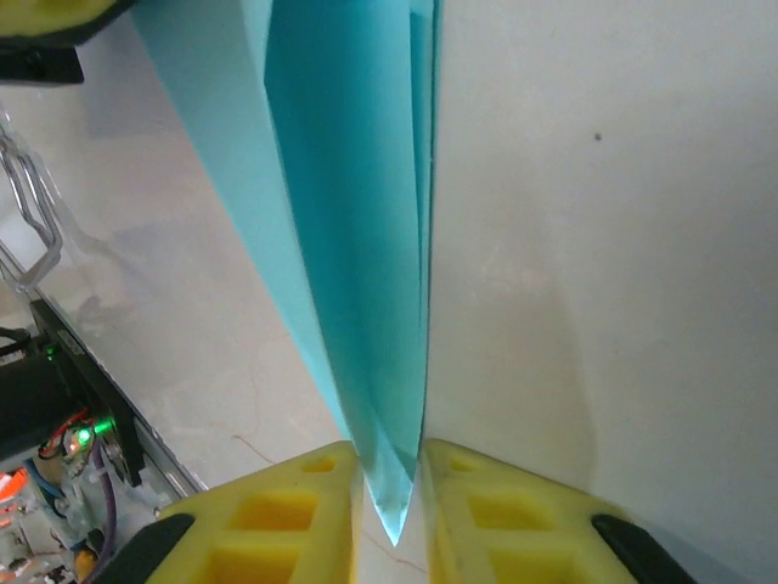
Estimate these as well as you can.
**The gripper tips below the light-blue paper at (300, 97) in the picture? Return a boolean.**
true

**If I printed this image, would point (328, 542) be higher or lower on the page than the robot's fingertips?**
lower

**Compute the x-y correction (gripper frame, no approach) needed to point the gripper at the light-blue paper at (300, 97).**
left 16 mm, up 65 mm

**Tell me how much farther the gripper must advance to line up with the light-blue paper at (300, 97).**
19 mm

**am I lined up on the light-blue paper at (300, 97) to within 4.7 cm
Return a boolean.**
false

